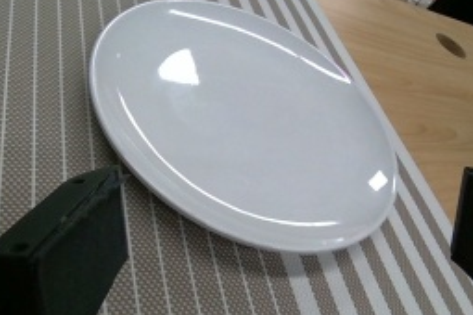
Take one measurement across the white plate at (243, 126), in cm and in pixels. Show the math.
True size: about 19.2 cm
Edges: (97, 44), (389, 210)
Size in the image = sqrt((389 - 97)^2 + (210 - 44)^2) = 336 px
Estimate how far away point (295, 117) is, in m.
0.287
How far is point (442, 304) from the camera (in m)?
0.238
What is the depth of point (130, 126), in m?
0.208
